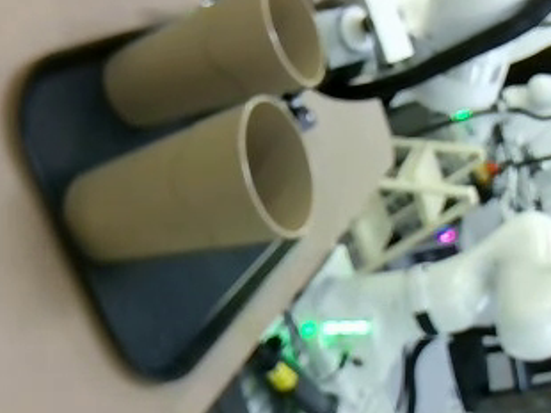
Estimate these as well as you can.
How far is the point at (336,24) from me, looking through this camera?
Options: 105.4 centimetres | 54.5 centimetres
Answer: 54.5 centimetres
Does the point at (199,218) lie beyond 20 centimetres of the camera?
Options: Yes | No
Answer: Yes
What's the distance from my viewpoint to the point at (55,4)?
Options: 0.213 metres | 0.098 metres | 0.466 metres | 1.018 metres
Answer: 0.466 metres
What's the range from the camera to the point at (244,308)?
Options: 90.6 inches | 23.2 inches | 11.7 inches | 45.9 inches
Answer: 23.2 inches
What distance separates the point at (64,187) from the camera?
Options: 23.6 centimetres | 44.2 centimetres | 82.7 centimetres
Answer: 44.2 centimetres
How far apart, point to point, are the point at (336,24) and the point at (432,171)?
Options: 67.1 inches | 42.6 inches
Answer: 67.1 inches
